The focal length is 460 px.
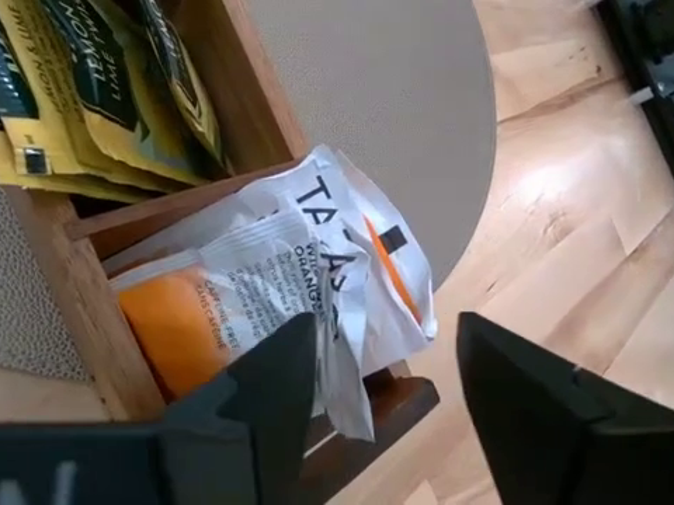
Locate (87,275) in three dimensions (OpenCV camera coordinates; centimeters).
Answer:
(-5.7, 0.5, 10.5)

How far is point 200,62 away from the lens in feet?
0.509

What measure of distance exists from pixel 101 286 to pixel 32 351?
0.051 m

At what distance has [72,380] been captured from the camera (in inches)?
5.47

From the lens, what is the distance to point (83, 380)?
0.140 m

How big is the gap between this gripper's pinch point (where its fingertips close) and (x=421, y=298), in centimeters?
2.6

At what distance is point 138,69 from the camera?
0.400ft

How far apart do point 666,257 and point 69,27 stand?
47.1cm

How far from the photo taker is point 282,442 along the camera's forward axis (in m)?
0.074

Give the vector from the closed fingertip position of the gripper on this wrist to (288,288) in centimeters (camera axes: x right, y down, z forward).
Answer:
(-2.5, -1.1, 0.4)

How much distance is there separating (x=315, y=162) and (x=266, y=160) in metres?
0.040

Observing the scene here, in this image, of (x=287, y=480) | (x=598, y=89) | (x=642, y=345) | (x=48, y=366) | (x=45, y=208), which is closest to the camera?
(x=287, y=480)

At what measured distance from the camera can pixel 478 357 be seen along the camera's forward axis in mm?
89

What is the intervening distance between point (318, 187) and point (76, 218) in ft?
0.189

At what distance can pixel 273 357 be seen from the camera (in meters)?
0.080

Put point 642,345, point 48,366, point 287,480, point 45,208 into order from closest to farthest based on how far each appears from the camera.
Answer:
point 287,480 < point 45,208 < point 48,366 < point 642,345

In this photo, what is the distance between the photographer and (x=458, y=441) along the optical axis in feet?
0.713

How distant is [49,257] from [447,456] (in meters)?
0.184

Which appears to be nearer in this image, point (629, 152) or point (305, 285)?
point (305, 285)

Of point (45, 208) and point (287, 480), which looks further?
point (45, 208)

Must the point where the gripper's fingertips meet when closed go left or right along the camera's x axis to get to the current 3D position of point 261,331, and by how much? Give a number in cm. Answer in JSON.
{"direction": "left", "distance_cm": 3.1}

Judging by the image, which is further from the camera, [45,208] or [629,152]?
[629,152]

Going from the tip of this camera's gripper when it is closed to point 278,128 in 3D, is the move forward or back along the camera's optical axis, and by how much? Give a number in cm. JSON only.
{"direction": "forward", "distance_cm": 3.5}

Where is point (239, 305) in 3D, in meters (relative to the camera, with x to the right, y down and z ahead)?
(-0.024, 0.013, 0.114)

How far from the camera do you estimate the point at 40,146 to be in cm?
9.3

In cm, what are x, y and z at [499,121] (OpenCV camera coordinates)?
(11.0, -8.9, 30.4)

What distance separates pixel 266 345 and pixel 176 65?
2.81 inches
